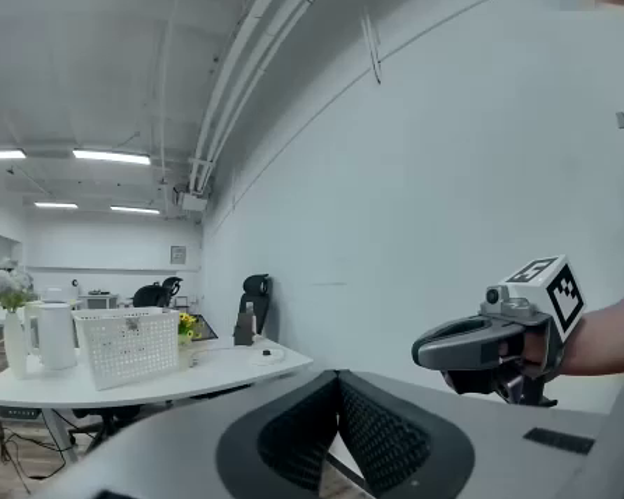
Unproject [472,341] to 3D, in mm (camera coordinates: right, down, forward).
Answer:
(141, 81, 146)

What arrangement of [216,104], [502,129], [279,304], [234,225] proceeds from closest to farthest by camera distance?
1. [502,129]
2. [279,304]
3. [216,104]
4. [234,225]

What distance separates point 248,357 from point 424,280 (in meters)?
0.774

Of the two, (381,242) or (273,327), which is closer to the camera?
(381,242)

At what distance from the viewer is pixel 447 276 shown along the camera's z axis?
1.917 feet

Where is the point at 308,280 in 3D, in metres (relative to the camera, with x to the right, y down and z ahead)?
(-0.022, 0.182, 1.238)

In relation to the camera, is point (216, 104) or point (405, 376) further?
point (216, 104)

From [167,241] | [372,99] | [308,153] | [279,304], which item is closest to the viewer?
[372,99]

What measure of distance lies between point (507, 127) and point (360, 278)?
0.773 m

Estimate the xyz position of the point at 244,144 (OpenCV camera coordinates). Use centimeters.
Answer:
(-95.7, -146.4, 279.4)

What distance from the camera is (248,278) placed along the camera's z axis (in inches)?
67.90

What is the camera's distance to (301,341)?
1.263 meters

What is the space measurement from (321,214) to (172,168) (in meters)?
4.371

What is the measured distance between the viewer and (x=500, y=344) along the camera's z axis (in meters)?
0.137

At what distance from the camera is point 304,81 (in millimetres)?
1514

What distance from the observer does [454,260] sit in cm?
57.0

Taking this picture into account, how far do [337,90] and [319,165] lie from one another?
1.622 ft

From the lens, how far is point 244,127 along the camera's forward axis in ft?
9.525

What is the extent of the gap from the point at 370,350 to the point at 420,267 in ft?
1.361

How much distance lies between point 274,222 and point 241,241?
955 mm

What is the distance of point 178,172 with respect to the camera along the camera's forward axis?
13.641 feet

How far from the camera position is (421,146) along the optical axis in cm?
68.5

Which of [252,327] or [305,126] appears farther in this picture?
[305,126]
